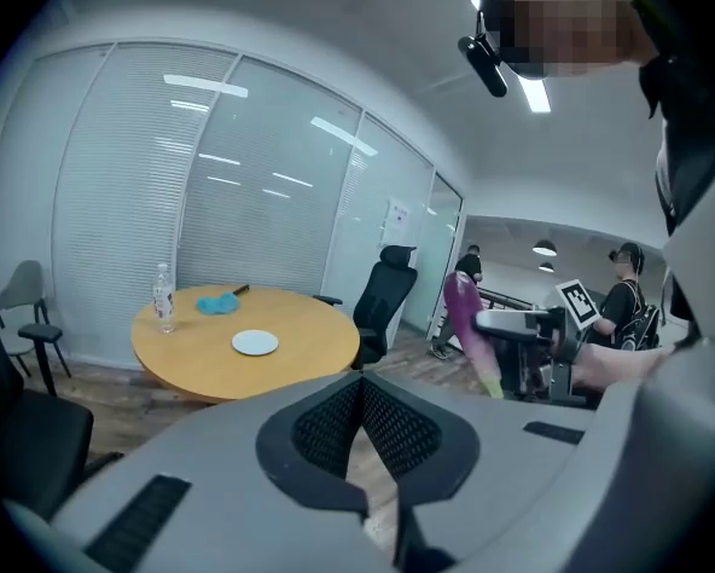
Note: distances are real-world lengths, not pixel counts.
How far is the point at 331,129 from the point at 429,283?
2.306 meters

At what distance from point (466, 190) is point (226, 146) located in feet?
10.061

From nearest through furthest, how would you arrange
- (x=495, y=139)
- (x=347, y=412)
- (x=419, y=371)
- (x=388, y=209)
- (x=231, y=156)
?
(x=347, y=412)
(x=231, y=156)
(x=388, y=209)
(x=419, y=371)
(x=495, y=139)

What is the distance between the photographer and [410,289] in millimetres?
1087

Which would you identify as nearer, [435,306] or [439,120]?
[439,120]

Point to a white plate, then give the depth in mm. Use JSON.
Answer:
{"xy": [254, 345], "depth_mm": 553}

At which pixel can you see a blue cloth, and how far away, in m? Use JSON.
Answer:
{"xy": [218, 304], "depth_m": 0.709}

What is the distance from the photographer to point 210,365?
1.334ft

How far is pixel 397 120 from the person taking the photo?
1446mm

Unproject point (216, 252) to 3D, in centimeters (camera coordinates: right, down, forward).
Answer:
(-92.1, -21.9, 101.3)

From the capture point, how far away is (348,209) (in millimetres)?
1455

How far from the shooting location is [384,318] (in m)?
1.155

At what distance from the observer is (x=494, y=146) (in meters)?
2.149

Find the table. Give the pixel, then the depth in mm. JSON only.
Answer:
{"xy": [202, 363], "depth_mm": 402}

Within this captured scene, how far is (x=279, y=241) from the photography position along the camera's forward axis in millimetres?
1230

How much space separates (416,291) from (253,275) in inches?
86.23

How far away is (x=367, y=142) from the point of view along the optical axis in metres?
1.353

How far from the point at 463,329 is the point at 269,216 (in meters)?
1.306

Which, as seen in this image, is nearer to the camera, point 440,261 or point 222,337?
point 222,337

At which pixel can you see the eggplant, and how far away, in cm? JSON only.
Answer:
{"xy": [465, 324], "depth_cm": 20.1}

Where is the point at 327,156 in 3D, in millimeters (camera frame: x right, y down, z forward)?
(-232, -1008, 1222)

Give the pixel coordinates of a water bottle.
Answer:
(161, 299)
